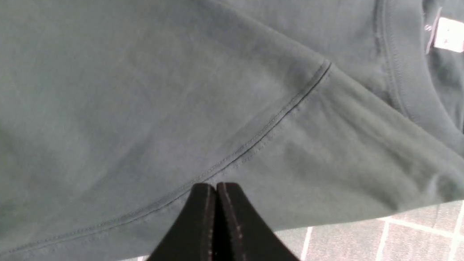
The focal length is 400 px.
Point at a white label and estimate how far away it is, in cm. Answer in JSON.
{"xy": [449, 34], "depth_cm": 26.4}
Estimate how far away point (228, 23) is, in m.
0.244
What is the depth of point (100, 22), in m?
0.235
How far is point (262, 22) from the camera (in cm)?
24.6
